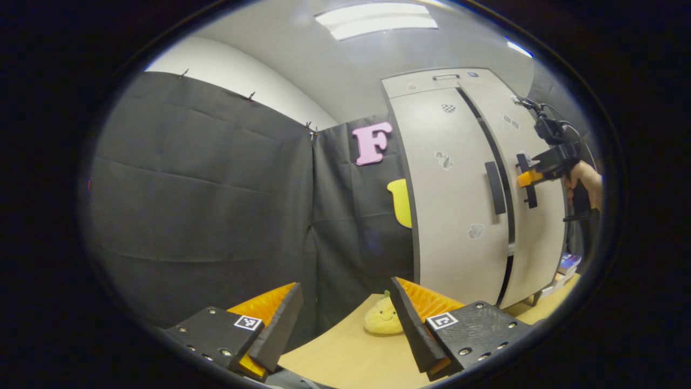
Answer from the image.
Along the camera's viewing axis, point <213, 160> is 64cm out.
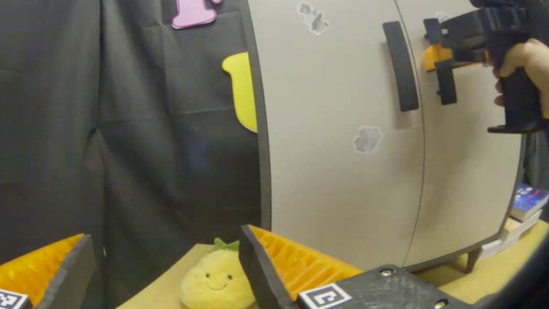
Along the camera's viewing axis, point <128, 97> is 94cm out.
